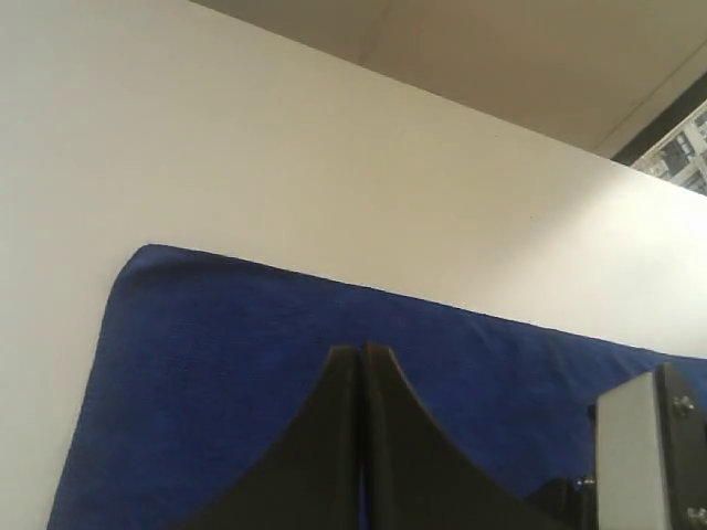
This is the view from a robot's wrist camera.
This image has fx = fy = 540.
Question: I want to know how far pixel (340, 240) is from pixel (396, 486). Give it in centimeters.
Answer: Estimated: 39.1 cm.

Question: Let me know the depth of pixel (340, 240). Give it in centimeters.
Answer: It's 45.7 cm away.

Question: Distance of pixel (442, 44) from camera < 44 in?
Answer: Yes

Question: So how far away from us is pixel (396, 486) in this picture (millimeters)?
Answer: 68 mm from the camera.

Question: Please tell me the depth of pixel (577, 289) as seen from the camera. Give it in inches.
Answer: Approximately 22.0 in.

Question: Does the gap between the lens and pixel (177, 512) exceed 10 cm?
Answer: Yes

